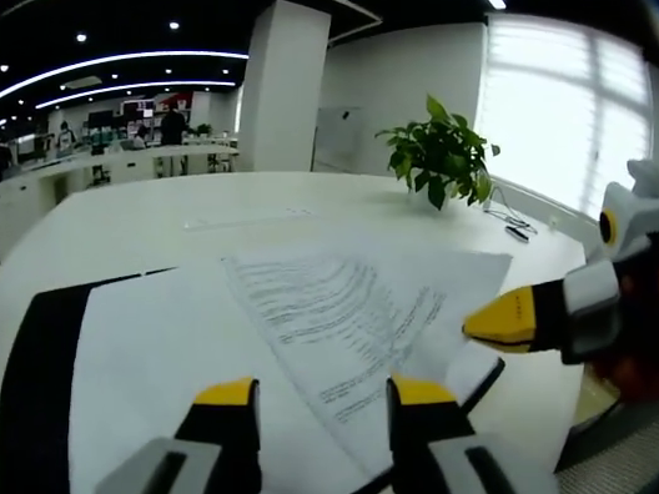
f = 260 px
[request] Work out how far pixel (427, 196) is from the camera's viewpoint. Roughly is fine.
[reply] Approximately 77 centimetres
[request] In this image, which is closer: pixel (282, 467) or pixel (516, 277)?
[reply] Pixel (282, 467)
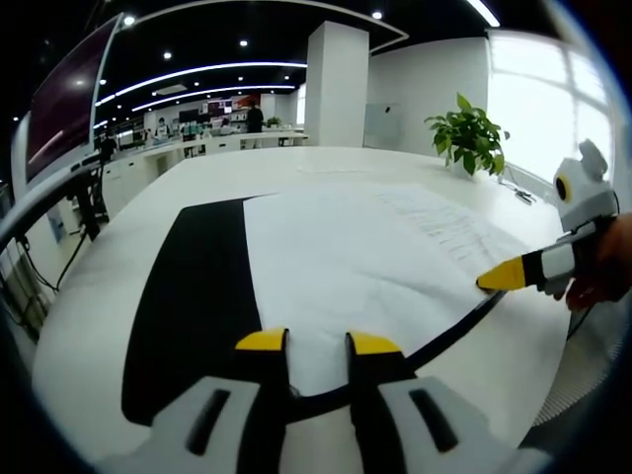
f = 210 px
[request] Work out how far pixel (181, 248) is from the camera's viewpoint. Roughly is fine.
[reply] Approximately 20 centimetres
[request] In this image, which is closer: pixel (448, 347) or pixel (177, 285)?
[reply] Pixel (448, 347)
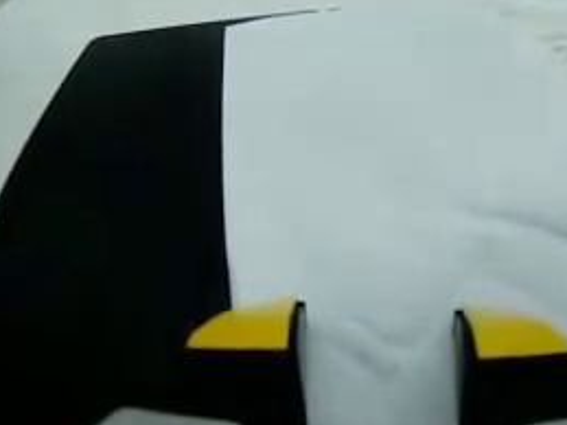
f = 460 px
[request] Work out how far pixel (101, 47) is from the camera's viewpoint. Roughly is fine.
[reply] Approximately 31 centimetres
[request] In this image, which is closer: pixel (93, 209) or pixel (331, 259)?
[reply] Pixel (331, 259)
